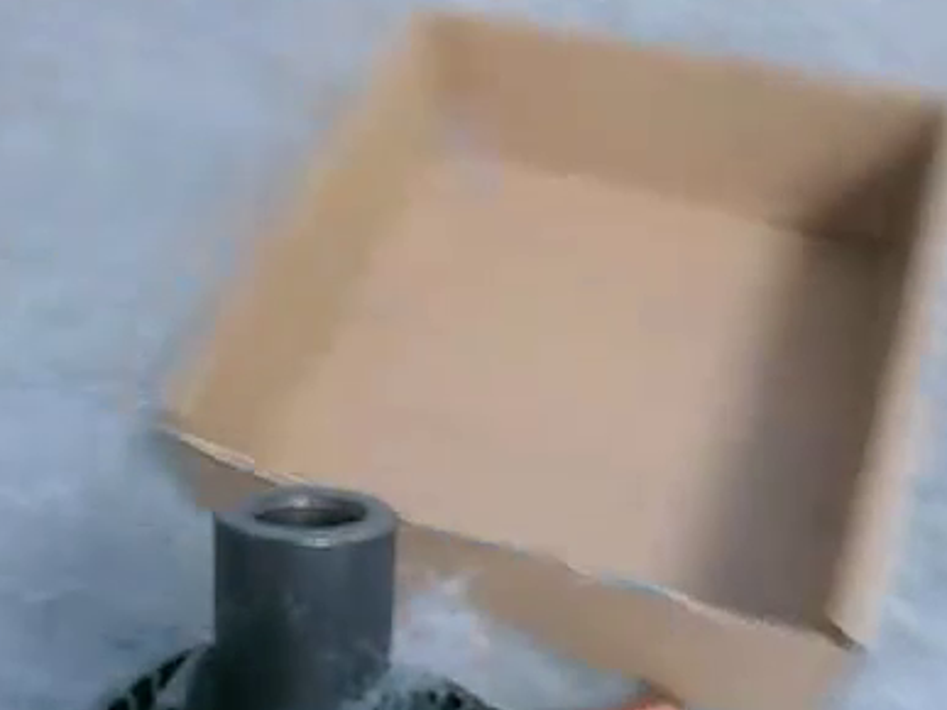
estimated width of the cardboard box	154 mm.
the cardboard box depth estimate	315 mm.
